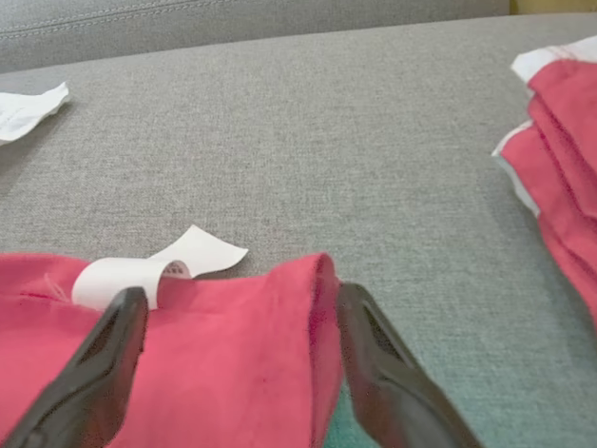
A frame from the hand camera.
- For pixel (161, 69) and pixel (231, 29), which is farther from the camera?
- Pixel (231, 29)
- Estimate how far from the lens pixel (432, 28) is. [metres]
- Approximately 0.307m
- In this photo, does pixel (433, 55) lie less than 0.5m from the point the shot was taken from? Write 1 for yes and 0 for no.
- 1
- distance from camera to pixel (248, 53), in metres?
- Approximately 0.283m
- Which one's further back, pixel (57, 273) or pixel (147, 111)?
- Pixel (147, 111)
